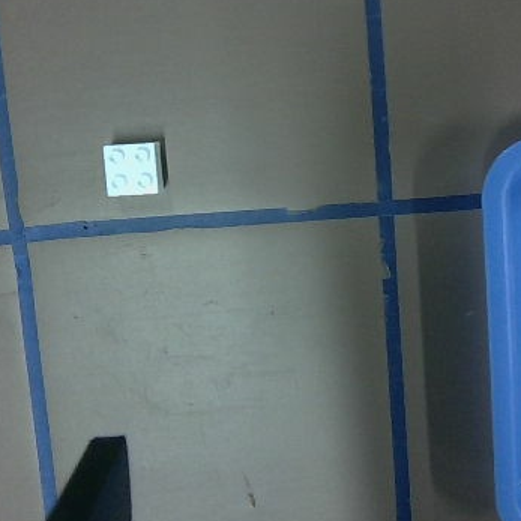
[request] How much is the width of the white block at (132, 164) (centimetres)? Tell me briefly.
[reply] The width of the white block at (132, 164) is 3.4 centimetres.
